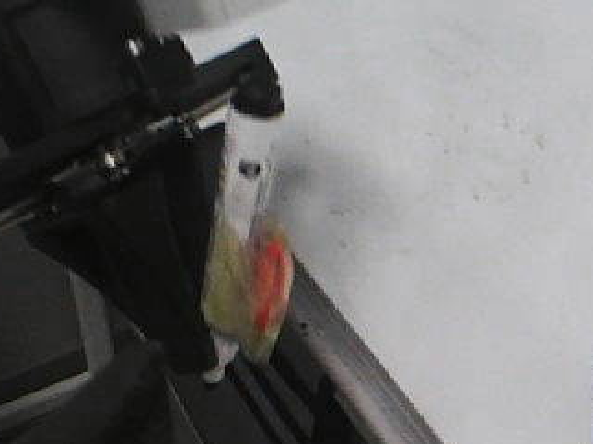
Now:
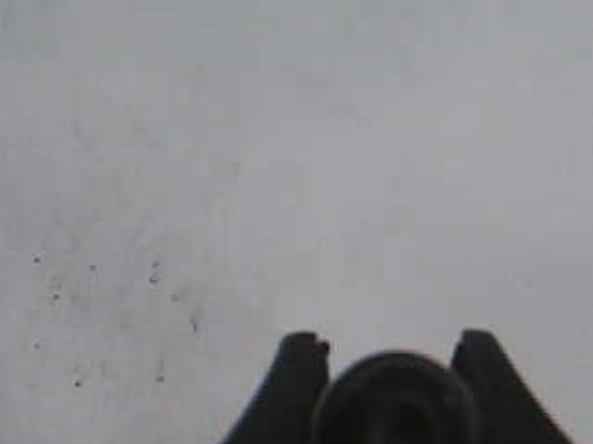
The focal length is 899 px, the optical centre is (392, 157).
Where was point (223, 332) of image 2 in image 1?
[561, 141]
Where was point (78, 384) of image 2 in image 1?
[475, 196]
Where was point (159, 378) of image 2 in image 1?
[526, 180]
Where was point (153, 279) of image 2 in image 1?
[506, 122]
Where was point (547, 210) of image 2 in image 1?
out of view
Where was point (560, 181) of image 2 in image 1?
out of view
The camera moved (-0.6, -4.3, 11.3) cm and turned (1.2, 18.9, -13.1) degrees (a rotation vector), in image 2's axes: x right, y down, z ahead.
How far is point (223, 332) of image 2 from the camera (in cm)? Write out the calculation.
Same point in image 1: (561, 141)
Lens distortion: small
With the camera's turn undone = (561, 141) rotated by (-1.2, -18.9, 13.1) degrees = (261, 164)
Shift in y = 164 - 332 = -168 px
Pixels from centre = 164 - 157 = 7 px
Depth = (focal length × move down - pixels from centre × move ahead) / shift = (899 × (-4.3) - 7 × 11.3) / (-168) = (-3865.7 - 79.1) / (-168) = -3944.8 / (-168) = 23.5 cm
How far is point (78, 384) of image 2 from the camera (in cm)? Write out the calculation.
Same point in image 1: (475, 196)
Lens distortion: small
With the camera's turn undone = (475, 196) rotated by (-1.2, -18.9, 13.1) degrees = (163, 200)
Shift in y = 200 - 384 = -184 px
Pixels from centre = 200 - 157 = 43 px
Depth = (focal length × move down - pixels from centre × move ahead) / shift = (899 × (-4.3) - 43 × 11.3) / (-184) = (-3865.7 - 485.9) / (-184) = -4351.6 / (-184) = 23.7 cm
